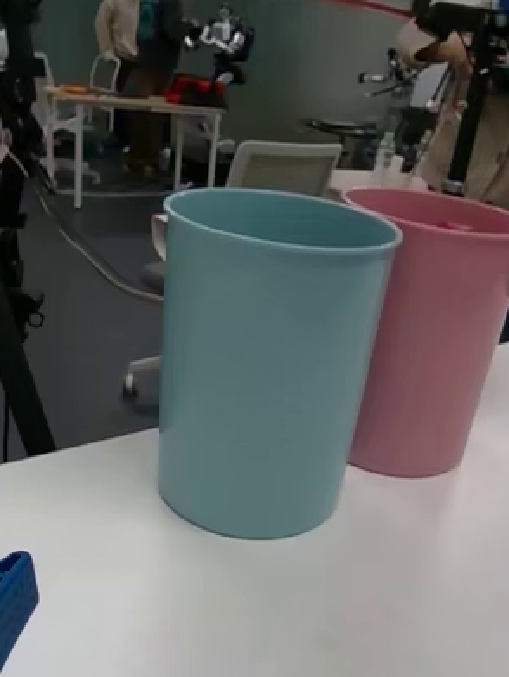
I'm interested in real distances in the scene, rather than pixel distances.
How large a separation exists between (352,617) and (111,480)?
201 millimetres

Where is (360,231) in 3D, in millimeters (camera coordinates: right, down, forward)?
(74, -74, 471)

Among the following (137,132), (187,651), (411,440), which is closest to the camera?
(187,651)

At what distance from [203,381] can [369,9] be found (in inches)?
235.13

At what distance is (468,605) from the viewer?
0.413m

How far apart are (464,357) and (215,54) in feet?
13.951

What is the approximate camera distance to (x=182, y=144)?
4740 mm

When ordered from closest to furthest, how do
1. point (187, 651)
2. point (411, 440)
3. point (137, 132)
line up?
1. point (187, 651)
2. point (411, 440)
3. point (137, 132)

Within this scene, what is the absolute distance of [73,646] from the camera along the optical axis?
0.350 metres

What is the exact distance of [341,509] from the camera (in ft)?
1.619

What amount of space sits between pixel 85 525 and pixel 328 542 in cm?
16.1

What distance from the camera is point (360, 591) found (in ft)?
1.356

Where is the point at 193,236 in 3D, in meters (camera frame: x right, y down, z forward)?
(-0.033, -0.055, 0.375)

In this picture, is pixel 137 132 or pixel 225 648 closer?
pixel 225 648

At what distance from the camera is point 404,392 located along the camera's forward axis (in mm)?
512

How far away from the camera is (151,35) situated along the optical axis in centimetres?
413.0

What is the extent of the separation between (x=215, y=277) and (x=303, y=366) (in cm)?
7.3

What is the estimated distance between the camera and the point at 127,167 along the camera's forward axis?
4.891 m

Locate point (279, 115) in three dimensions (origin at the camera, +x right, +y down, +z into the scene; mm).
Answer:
(205, -1766, 5481)

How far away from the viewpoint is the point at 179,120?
465.2cm

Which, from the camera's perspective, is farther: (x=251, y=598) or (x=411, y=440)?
(x=411, y=440)

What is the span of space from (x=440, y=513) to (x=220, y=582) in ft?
0.620
